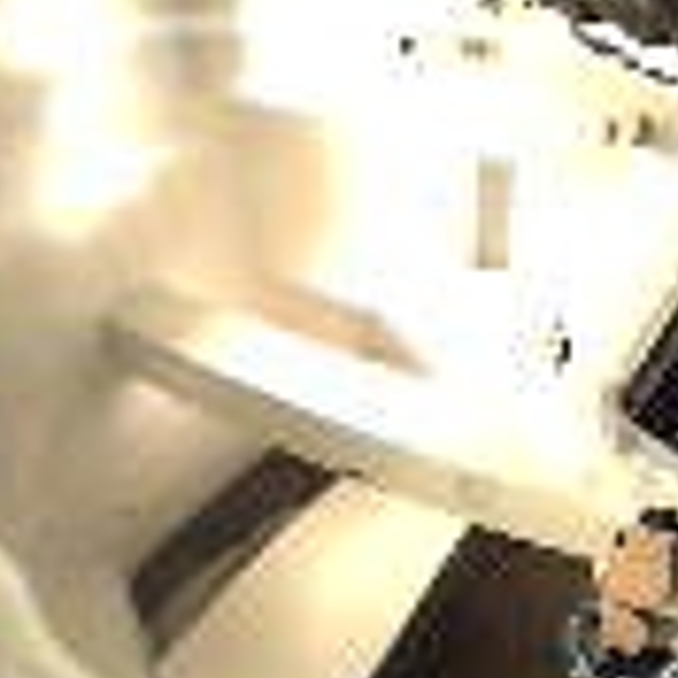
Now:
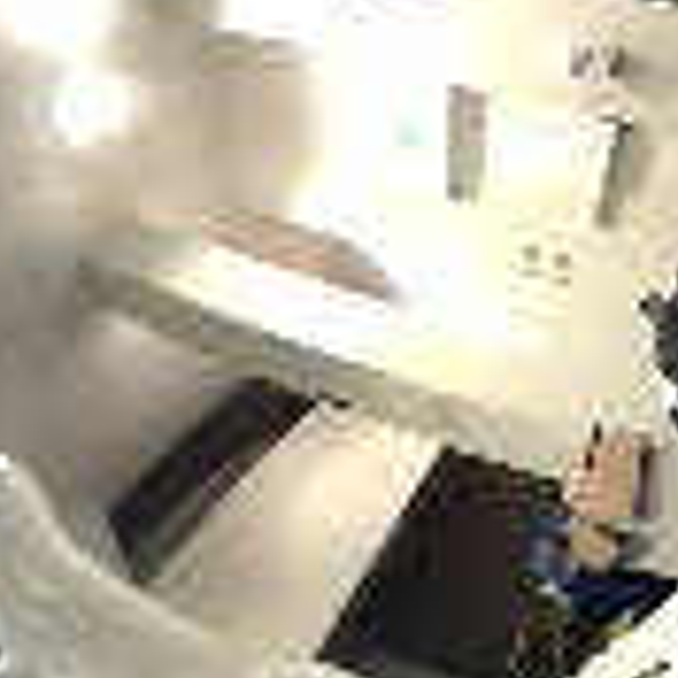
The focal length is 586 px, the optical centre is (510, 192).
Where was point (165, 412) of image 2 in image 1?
[184, 479]
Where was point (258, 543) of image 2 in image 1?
[274, 621]
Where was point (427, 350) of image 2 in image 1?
[450, 422]
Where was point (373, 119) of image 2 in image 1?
[397, 188]
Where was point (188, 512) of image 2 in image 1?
[205, 584]
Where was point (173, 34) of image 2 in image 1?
[199, 98]
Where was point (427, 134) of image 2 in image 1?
[452, 200]
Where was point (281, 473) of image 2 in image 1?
[299, 550]
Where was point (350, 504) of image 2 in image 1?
[369, 583]
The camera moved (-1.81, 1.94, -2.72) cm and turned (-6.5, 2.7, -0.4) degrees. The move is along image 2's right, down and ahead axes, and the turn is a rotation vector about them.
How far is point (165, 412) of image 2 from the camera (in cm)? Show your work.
Same point in image 1: (184, 479)
Lens distortion: too large to triangulate
Estimated depth ≈ 375.0 cm
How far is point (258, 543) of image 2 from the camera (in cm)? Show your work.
Same point in image 1: (274, 621)
Lens distortion: too large to triangulate
Estimated depth ≈ 323.7 cm
